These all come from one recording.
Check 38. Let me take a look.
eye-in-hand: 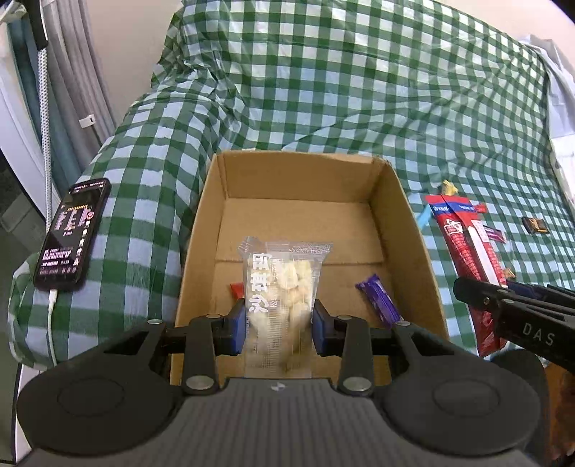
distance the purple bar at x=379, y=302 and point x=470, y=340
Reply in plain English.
About 0.195 m, straight-line.
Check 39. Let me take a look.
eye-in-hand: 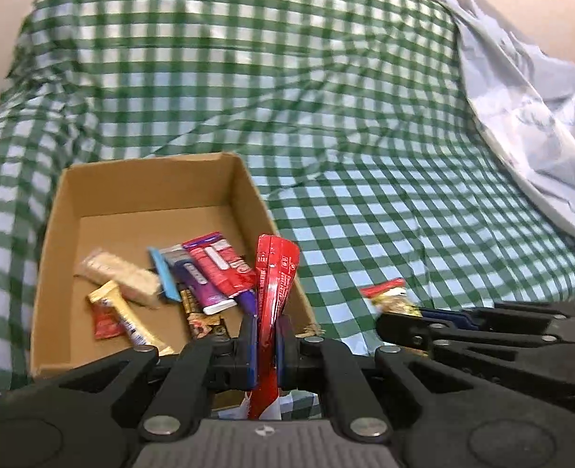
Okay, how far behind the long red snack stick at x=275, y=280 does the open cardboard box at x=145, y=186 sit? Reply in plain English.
Approximately 0.366 m.
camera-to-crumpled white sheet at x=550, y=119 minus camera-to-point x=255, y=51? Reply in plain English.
The crumpled white sheet at x=550, y=119 sits 0.153 m further back.
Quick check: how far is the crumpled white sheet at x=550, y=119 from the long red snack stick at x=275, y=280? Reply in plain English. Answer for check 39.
About 1.230 m.
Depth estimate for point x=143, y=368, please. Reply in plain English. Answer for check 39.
Roughly 0.079 m.
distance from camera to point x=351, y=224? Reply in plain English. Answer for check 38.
It's about 0.446 m away.
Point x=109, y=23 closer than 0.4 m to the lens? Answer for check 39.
no
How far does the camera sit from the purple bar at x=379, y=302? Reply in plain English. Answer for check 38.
Maybe 0.334 m.
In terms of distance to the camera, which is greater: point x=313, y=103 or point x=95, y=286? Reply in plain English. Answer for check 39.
Point x=313, y=103, I'd say.
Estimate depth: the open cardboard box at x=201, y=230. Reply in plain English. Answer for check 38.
About 0.329 m from the camera.
